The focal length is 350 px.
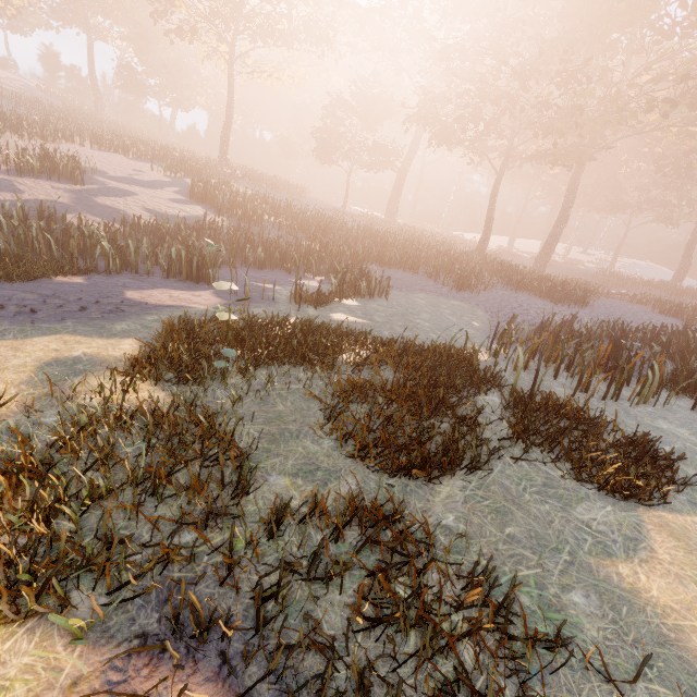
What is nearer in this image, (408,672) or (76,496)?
(408,672)

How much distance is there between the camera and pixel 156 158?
32.9 m

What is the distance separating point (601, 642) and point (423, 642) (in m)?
1.64

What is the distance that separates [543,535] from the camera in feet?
12.5

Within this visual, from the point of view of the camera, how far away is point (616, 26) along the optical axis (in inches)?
907

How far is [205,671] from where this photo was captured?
2363 millimetres

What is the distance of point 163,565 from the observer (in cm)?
299

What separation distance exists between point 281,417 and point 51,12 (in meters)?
82.3

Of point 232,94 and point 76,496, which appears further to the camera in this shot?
point 232,94

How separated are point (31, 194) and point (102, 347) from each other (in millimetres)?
14897

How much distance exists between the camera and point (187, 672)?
2348 mm

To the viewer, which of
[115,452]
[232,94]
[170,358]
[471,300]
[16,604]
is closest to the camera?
[16,604]

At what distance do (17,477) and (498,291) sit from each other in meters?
23.7

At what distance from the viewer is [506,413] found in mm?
6203

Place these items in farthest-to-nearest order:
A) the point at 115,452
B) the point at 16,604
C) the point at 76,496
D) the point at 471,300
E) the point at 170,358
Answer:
1. the point at 471,300
2. the point at 170,358
3. the point at 115,452
4. the point at 76,496
5. the point at 16,604

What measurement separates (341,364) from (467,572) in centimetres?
426

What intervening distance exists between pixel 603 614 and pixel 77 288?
11.9 m

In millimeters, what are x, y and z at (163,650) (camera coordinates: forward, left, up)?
(2443, 1294, -2119)

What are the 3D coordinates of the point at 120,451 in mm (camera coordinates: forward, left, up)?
(4152, 2718, -1226)

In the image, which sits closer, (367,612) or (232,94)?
(367,612)

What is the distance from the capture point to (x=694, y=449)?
6.33 m

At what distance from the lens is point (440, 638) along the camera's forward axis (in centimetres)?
245

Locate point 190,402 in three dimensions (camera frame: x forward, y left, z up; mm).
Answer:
(5129, 2332, -793)
